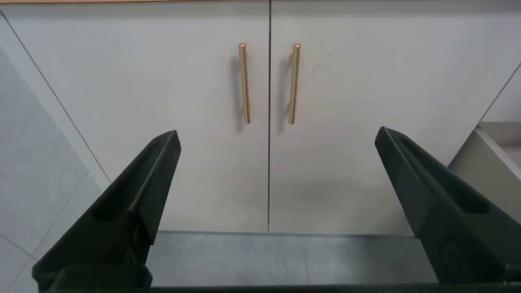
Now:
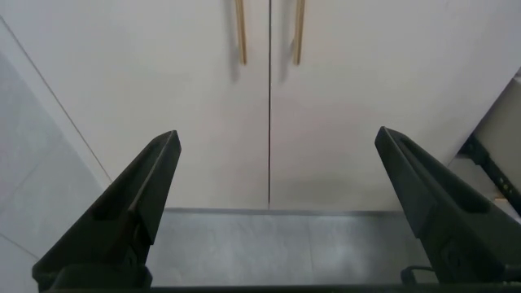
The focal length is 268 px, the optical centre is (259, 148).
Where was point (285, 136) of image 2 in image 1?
[282, 174]
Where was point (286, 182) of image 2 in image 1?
[284, 211]
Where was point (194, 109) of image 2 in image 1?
[203, 152]
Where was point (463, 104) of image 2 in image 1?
[438, 150]
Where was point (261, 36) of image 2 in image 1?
[262, 98]
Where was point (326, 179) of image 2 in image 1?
[320, 208]
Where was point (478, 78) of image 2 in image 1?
[449, 131]
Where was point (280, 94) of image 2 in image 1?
[278, 142]
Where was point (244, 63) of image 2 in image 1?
[247, 119]
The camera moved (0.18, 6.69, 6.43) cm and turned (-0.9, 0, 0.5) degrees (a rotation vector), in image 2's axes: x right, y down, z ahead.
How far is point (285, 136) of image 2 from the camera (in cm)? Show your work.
Match in image 1: (282, 174)
Lens distortion: small
With the camera's turn undone = (282, 174) rotated by (0.9, 0, -0.5) degrees = (282, 170)
Parallax in y = 170 − 136 = 34 px
Pixels from centre = 170 − 148 = 22 px
Depth = (focal length × move down − pixels from centre × move ahead) ÷ parallax = (268 × 6.69 − 22 × 6.43) ÷ 34 = (1792.92 − 141.46) ÷ 34 = 1651.46 ÷ 34 = 48.6 cm
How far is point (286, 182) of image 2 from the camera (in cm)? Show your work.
Match in image 1: (284, 211)
Lens distortion: small
With the camera's turn undone = (284, 211) rotated by (0.9, 0, -0.5) degrees = (284, 206)
Parallax in y = 206 − 182 = 24 px
Pixels from centre = 206 − 148 = 58 px
Depth = (focal length × move down − pixels from centre × move ahead) ÷ parallax = (268 × 6.69 − 58 × 6.43) ÷ 24 = (1792.92 − 372.94) ÷ 24 = 1419.98 ÷ 24 = 59.2 cm
